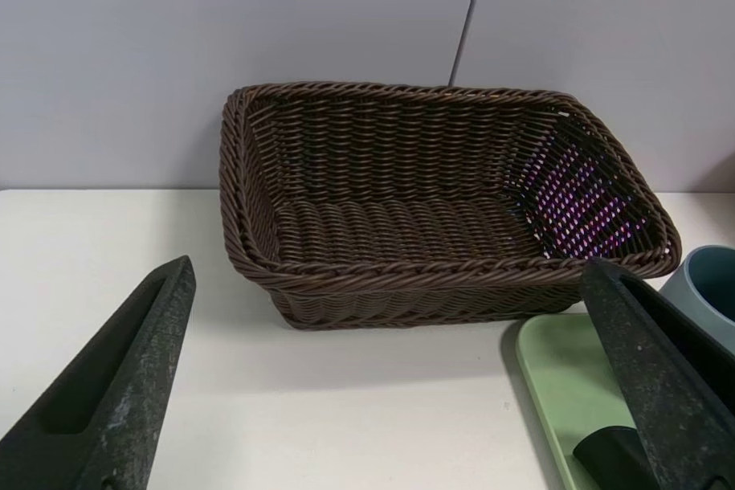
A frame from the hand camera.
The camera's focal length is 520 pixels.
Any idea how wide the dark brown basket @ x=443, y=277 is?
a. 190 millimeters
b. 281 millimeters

a

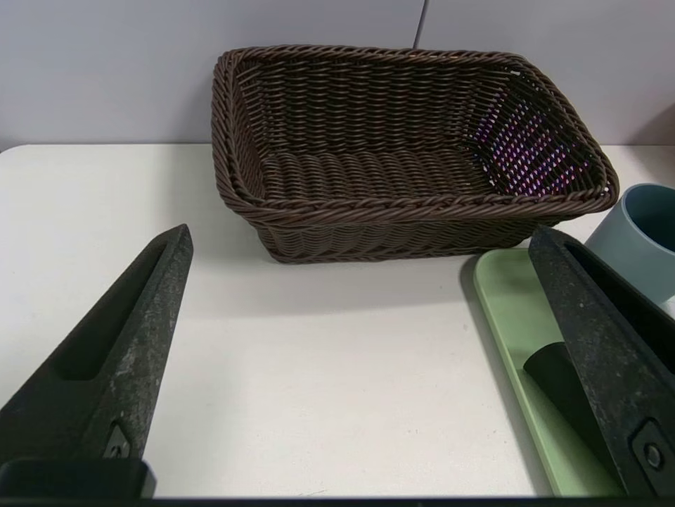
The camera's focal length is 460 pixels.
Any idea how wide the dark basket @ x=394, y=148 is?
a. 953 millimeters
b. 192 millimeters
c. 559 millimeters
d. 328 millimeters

b

